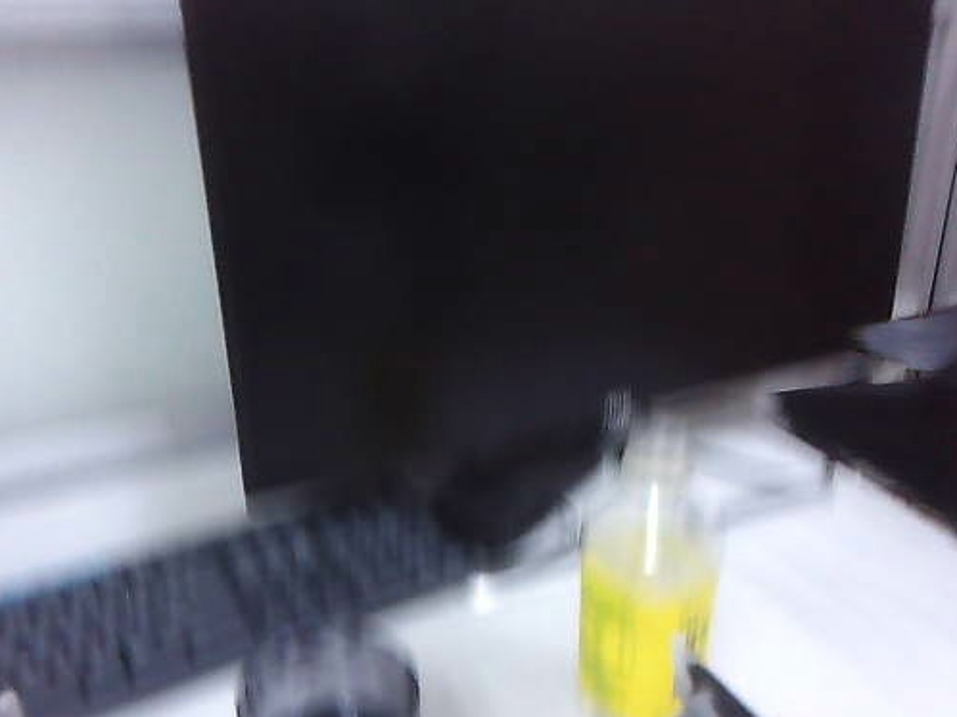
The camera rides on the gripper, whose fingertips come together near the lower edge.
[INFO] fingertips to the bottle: 347 millimeters
